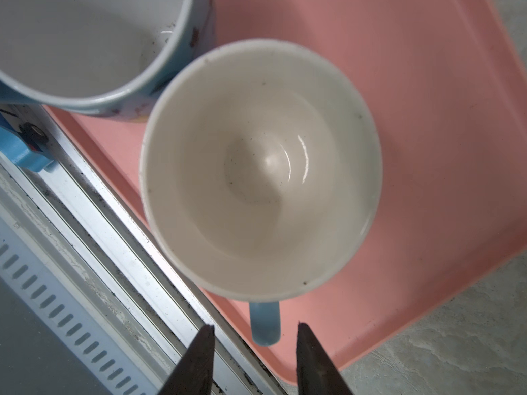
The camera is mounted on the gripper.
At what distance from the camera does the cream-lined blue-handled cup @ x=262, y=171 appear?
[A] 10.2 inches
[B] 6.7 inches

B

At what distance from the camera does the light blue mug @ x=2, y=61 appear?
[A] 3.0 inches
[B] 1.4 inches

A

Is the cream-lined blue-handled cup @ x=262, y=171 more than 7.1 inches wide, edge to edge?
[A] No
[B] Yes

A

Next, the distance between the light blue mug @ x=2, y=61 and the cream-lined blue-handled cup @ x=262, y=171.
[A] 23.2 inches
[B] 5.3 inches
[C] 14.1 inches
[D] 8.6 inches

B

